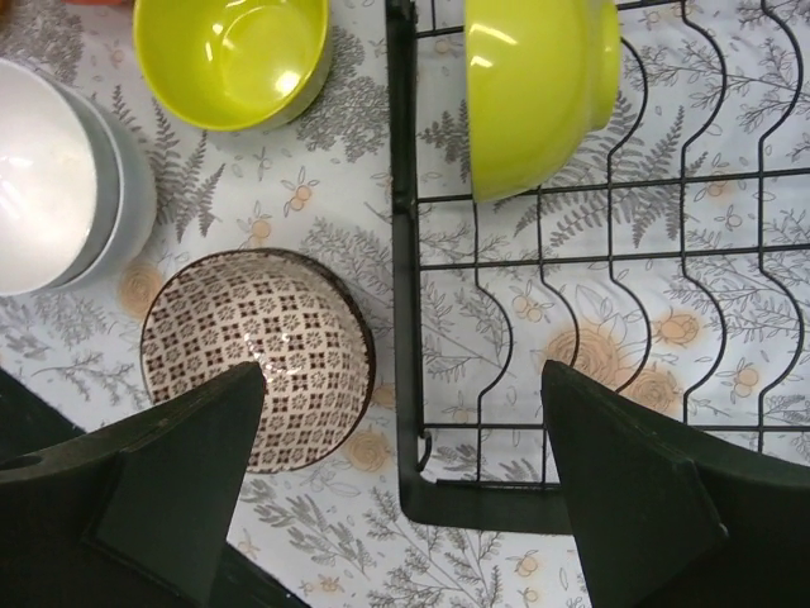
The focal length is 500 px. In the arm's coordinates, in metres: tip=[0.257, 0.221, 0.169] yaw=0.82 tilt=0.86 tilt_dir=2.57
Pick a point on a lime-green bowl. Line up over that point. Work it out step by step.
Lime-green bowl: at (541, 56)
Spot straight below the gripper: (455, 334)
Gap right in the image ≈ 0.042 m
Gap up in the image ≈ 0.108 m
Image right, in the arm's axes = (cos(yaw), sin(yaw)) = (cos(0.82), sin(0.82)) = (0.682, 0.731)
Image up, in the arm's axes = (-sin(yaw), cos(yaw)) = (-0.731, 0.682)
Move = gap right × image right + gap up × image up = 0.042 × (0.682, 0.731) + 0.108 × (-0.731, 0.682) = (-0.050, 0.104) m
Target = tip + move = (0.257, 0.221) + (-0.050, 0.104) = (0.207, 0.325) m
Length of the move = √((-0.050)² + 0.104²) = 0.115 m
Already lined up (within 0.02 m)? 0.115 ≥ 0.02, so no
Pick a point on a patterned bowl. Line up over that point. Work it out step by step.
Patterned bowl: at (271, 307)
Spot straight below the gripper: (455, 334)
Gap right in the image ≈ -0.086 m
Gap up in the image ≈ 0.017 m
Image right, in the arm's axes = (cos(yaw), sin(yaw)) = (cos(0.82), sin(0.82)) = (0.682, 0.731)
Image up, in the arm's axes = (-sin(yaw), cos(yaw)) = (-0.731, 0.682)
Move = gap right × image right + gap up × image up = -0.086 × (0.682, 0.731) + 0.017 × (-0.731, 0.682) = (-0.071, -0.051) m
Target = tip + move = (0.257, 0.221) + (-0.071, -0.051) = (0.186, 0.170) m
Length of the move = √((-0.071)² + (-0.051)²) = 0.087 m
Already lined up (within 0.02 m)? 0.087 ≥ 0.02, so no
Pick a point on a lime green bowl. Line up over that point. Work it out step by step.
Lime green bowl: at (229, 63)
Spot straight below the gripper: (455, 334)
Gap right in the image ≈ -0.139 m
Gap up in the image ≈ 0.165 m
Image right, in the arm's axes = (cos(yaw), sin(yaw)) = (cos(0.82), sin(0.82)) = (0.682, 0.731)
Image up, in the arm's axes = (-sin(yaw), cos(yaw)) = (-0.731, 0.682)
Move = gap right × image right + gap up × image up = -0.139 × (0.682, 0.731) + 0.165 × (-0.731, 0.682) = (-0.215, 0.011) m
Target = tip + move = (0.257, 0.221) + (-0.215, 0.011) = (0.042, 0.232) m
Length of the move = √((-0.215)² + 0.011²) = 0.215 m
Already lined up (within 0.02 m)? 0.215 ≥ 0.02, so no
